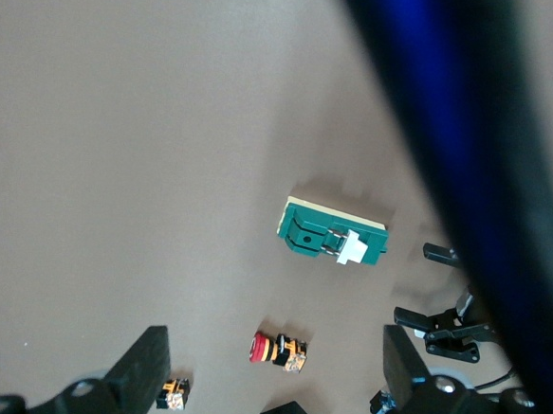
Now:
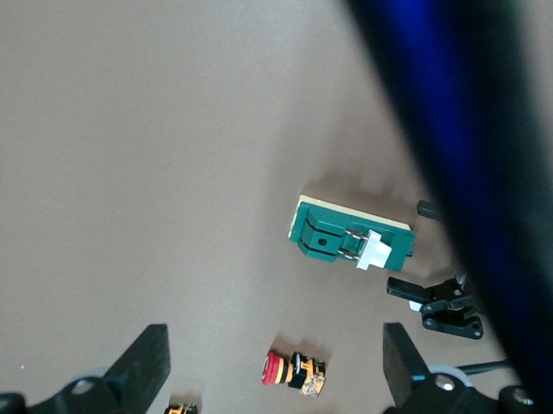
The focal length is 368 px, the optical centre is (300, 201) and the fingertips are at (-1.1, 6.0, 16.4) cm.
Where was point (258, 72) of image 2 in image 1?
[252, 77]
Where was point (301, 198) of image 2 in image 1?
[289, 199]
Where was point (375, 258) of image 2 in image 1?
[353, 254]
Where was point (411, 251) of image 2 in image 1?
[385, 248]
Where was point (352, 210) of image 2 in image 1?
[333, 211]
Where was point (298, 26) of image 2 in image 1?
[291, 30]
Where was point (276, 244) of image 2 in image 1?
[265, 239]
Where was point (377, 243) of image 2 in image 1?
[356, 241]
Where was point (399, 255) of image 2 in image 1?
[374, 251]
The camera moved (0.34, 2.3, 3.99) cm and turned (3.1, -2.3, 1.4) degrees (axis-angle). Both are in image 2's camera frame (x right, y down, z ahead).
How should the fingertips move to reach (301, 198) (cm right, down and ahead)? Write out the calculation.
Match in image 1: (289, 199)
Lens distortion: small
Corrected for the turn = (289, 199) rotated by (-3.1, 2.3, -1.4) degrees = (304, 219)
Shift in y = 219 − 198 = 21 px
Pixels from centre = 219 − 201 = 18 px
Depth = (focal length × move down − pixels from centre × move ahead) / shift = (368 × 2.3 − 18 × 3.99) / 21 = (846.4 − 71.82) / 21 = 774.58 / 21 = 36.9 cm
Right of the camera = (x − centre x) × depth / focal length = (301 − 300) × 36.9 / 368 = 0.1 cm
Down from the camera = (y − centre y) × depth / focal length = (198 − 201) × 36.9 / 368 = -0.3 cm
Offset = (right, down, depth) − fingertips = (0.1, -0.3, 36.9) − (-1.1, 6.0, 16.4) = (1.2, -6.3, 20.5) cm
Is that point where the fingertips would close? no
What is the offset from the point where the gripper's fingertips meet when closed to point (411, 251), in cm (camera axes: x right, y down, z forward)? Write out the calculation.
Match in image 1: (385, 248)
Lens distortion: small
Corrected for the turn = (385, 248) rotated by (-3.1, 2.3, -1.4) degrees = (403, 267)
Shift in y = 267 − 251 = 16 px
Pixels from centre = 267 − 201 = 66 px
Depth = (focal length × move down − pixels from centre × move ahead) / shift = (368 × 2.3 − 66 × 3.99) / 16 = (846.4 − 263.34) / 16 = 583.06 / 16 = 36.4 cm
Right of the camera = (x − centre x) × depth / focal length = (411 − 300) × 36.4 / 368 = 11.0 cm
Down from the camera = (y − centre y) × depth / focal length = (251 − 201) × 36.4 / 368 = 4.9 cm
Offset = (right, down, depth) − fingertips = (11.0, 4.9, 36.4) − (-1.1, 6.0, 16.4) = (12.1, -1.1, 20.0) cm
Is that point where the fingertips would close? no
